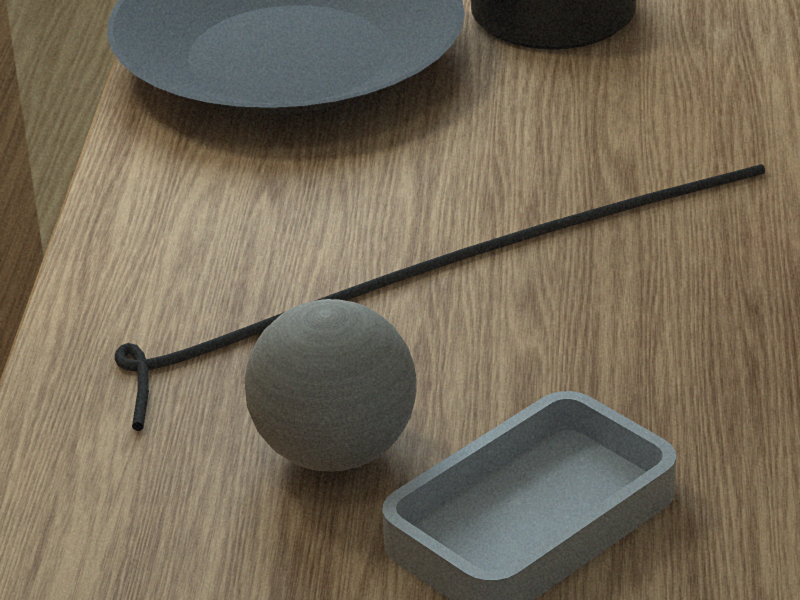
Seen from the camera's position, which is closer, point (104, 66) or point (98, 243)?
point (98, 243)

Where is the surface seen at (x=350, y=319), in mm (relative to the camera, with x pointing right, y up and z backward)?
(-19, -7, -896)

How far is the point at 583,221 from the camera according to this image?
1061 millimetres

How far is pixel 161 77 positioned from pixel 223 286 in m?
0.163

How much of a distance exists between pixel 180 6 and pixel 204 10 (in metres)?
0.013

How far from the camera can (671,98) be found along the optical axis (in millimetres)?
1151

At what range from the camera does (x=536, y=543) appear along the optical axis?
2.892 feet

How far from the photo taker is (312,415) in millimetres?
884

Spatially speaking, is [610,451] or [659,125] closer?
[610,451]

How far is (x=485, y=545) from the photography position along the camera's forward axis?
88.1cm

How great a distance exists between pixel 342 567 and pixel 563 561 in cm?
8.3

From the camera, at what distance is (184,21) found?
1215 mm

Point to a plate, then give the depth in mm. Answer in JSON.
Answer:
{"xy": [280, 47], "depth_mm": 1198}

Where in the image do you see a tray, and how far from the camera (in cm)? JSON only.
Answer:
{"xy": [529, 500], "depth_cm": 90.2}

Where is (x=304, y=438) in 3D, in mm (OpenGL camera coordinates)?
(-36, -52, -890)

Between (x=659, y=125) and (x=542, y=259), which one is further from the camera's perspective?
(x=659, y=125)

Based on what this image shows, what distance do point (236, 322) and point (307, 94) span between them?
187mm

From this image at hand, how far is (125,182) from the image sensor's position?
1.105 metres

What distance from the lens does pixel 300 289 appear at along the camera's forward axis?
1.028 metres
